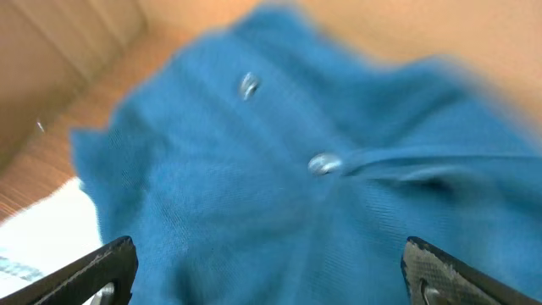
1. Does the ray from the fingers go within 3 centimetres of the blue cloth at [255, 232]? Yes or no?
no
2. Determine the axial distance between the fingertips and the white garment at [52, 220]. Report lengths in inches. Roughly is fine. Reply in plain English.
In the gripper's forward direction, the gap from the tips to the white garment at [52, 220] measures 3 inches.
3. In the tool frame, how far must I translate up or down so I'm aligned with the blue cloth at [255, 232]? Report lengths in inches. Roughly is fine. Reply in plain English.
For the arm to point straight at the blue cloth at [255, 232], its up/down shift in the end effector's frame is 2 inches down.
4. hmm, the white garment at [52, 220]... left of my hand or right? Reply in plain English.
The side of the gripper that the white garment at [52, 220] is on is the left.
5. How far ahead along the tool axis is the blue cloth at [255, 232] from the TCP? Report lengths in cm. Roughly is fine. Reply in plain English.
The blue cloth at [255, 232] lies ahead of the gripper tips, along the gripper axis, by 7 centimetres.
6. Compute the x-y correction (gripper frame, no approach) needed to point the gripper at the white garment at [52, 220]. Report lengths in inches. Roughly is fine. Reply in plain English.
In the gripper frame, pointing the fingers straight at the white garment at [52, 220] calls for a shift of 6 inches left and 2 inches down.
